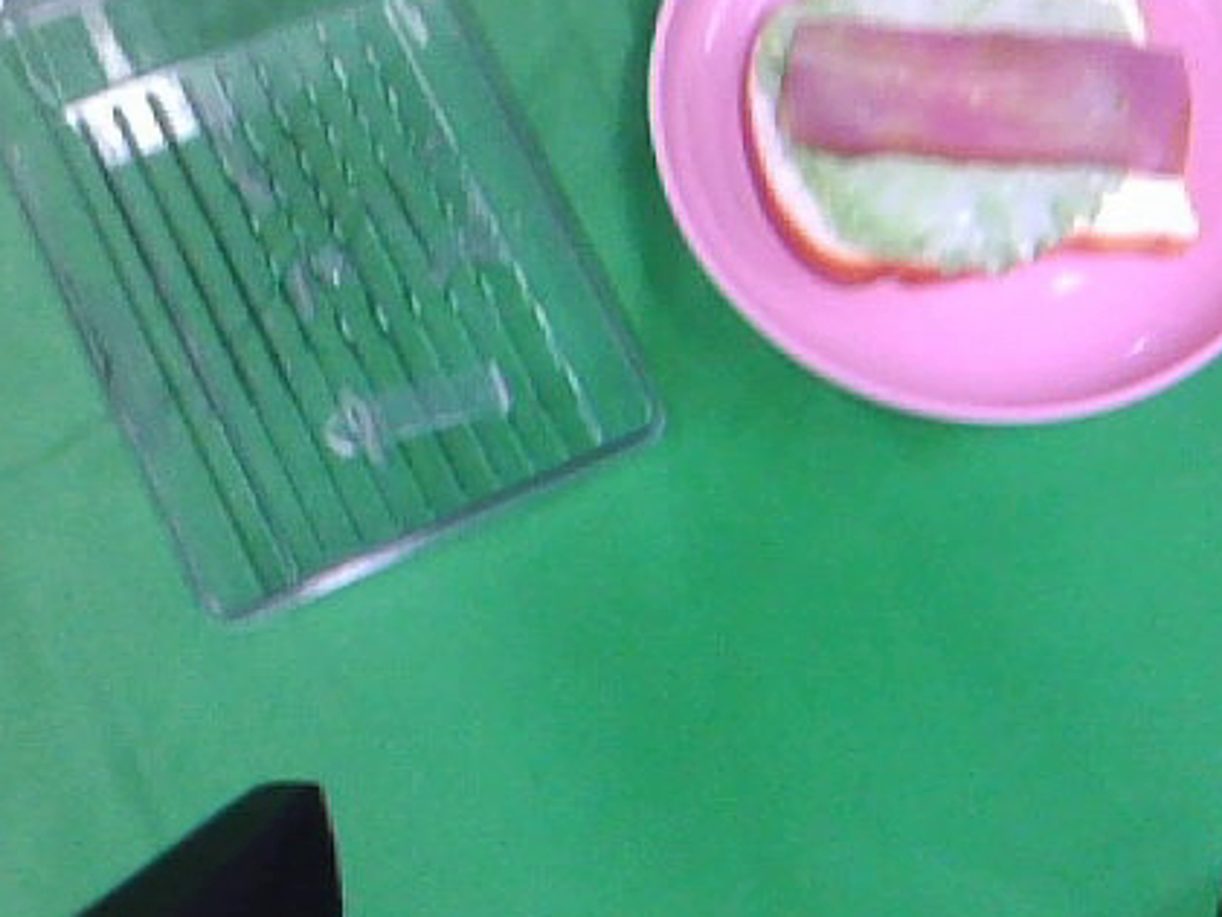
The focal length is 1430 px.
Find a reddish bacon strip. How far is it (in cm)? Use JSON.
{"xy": [962, 97], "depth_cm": 43.8}
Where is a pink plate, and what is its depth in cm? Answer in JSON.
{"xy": [1078, 332], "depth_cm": 45.5}
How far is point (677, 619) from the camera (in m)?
0.43
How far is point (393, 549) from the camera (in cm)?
42.4
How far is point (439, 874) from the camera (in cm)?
41.5
